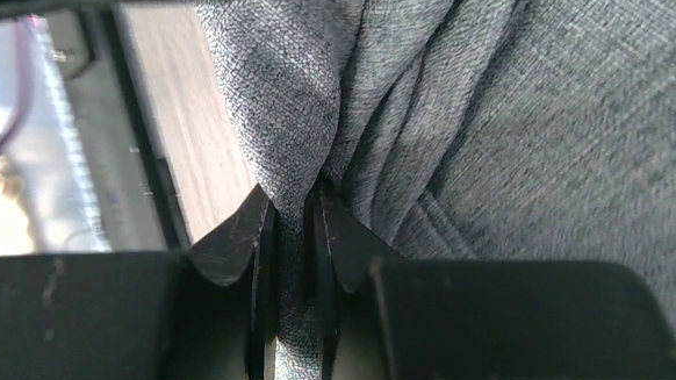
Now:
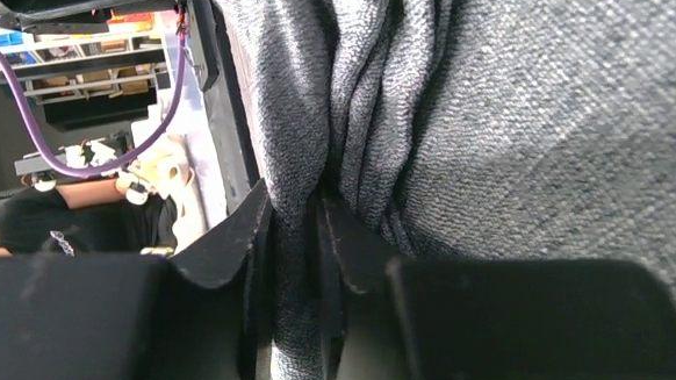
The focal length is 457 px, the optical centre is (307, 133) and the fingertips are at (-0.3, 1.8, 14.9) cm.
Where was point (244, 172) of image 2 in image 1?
[139, 175]
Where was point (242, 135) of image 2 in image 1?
[138, 131]
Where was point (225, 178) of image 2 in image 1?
[100, 183]
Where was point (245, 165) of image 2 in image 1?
[143, 166]
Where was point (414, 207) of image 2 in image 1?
[460, 183]
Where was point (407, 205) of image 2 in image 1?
[447, 183]
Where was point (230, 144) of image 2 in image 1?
[112, 143]
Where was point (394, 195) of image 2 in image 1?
[434, 176]
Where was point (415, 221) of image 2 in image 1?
[462, 196]
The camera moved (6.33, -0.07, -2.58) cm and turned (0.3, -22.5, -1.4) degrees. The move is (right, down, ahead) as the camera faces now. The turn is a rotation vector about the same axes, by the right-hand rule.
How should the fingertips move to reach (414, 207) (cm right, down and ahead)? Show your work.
Same point in image 1: (460, 183)
Lens distortion: small
Corrected for the turn = (460, 183) rotated by (-0.3, 22.5, 1.4) degrees = (703, 206)
Parallax in x = 703 − 414 = 289 px
Pixels from centre = 703 − 307 = 396 px
Depth = (focal length × move right − pixels from centre × move ahead) ÷ parallax = (457 × 6.33 − 396 × (-2.58)) ÷ 289 = (2892.81 − (-1021.68)) ÷ 289 = 3914.49 ÷ 289 = 13.5 cm
Right of the camera = (x − centre x) × depth ÷ focal length = (414 − 307) × 13.5 ÷ 457 = 3.2 cm
Down from the camera = (y − centre y) × depth ÷ focal length = (207 − 133) × 13.5 ÷ 457 = 2.2 cm
From the fingertips = (right, down, depth) − fingertips = (3.2, 2.2, 13.5) − (-0.3, 1.8, 14.9) = (3.5, 0.4, -1.4) cm
Is that point where the fingertips would close? maybe
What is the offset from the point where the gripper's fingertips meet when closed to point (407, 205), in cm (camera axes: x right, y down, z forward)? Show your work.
Same point in image 1: (447, 183)
Lens distortion: small
Corrected for the turn = (447, 183) rotated by (-0.3, 22.5, 1.4) degrees = (683, 205)
Parallax in x = 683 − 407 = 276 px
Pixels from centre = 683 − 307 = 376 px
Depth = (focal length × move right − pixels from centre × move ahead) ÷ parallax = (457 × 6.33 − 376 × (-2.58)) ÷ 276 = (2892.81 − (-970.08)) ÷ 276 = 3862.89 ÷ 276 = 14.0 cm
Right of the camera = (x − centre x) × depth ÷ focal length = (407 − 307) × 14.0 ÷ 457 = 3.1 cm
Down from the camera = (y − centre y) × depth ÷ focal length = (205 − 133) × 14.0 ÷ 457 = 2.2 cm
From the fingertips = (right, down, depth) − fingertips = (3.1, 2.2, 14.0) − (-0.3, 1.8, 14.9) = (3.4, 0.4, -0.9) cm
Is that point where the fingertips would close? maybe
